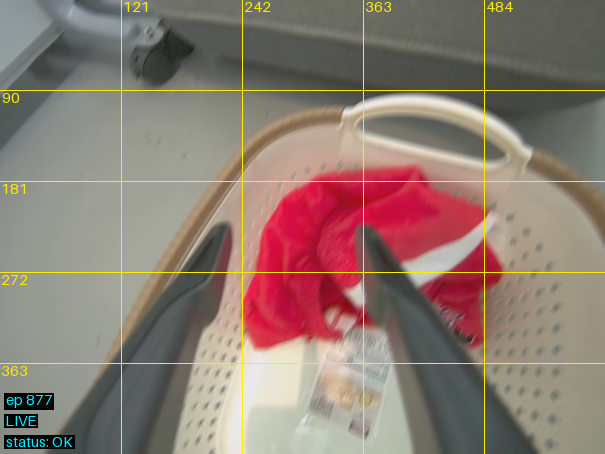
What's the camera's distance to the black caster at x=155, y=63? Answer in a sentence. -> The depth is 43.8 cm.
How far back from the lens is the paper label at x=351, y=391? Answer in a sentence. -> The depth is 26.8 cm.
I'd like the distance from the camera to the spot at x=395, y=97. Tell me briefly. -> Looks like 18.6 cm.
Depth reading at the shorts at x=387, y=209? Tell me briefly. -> Around 21.5 cm.
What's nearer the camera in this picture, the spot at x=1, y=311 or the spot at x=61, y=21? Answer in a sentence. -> That would be the spot at x=1, y=311.
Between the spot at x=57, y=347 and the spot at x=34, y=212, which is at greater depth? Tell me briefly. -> Probably the spot at x=34, y=212.
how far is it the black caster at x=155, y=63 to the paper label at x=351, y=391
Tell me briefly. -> Around 49.8 cm, point to point.
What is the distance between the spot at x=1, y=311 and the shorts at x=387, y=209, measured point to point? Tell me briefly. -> Best guess: 44.0 cm.
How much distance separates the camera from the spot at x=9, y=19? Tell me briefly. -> Around 38.5 cm.
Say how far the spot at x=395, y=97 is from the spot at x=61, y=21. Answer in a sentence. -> That's roughly 55.7 cm.
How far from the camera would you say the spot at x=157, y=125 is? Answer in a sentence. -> It's 42.7 cm away.
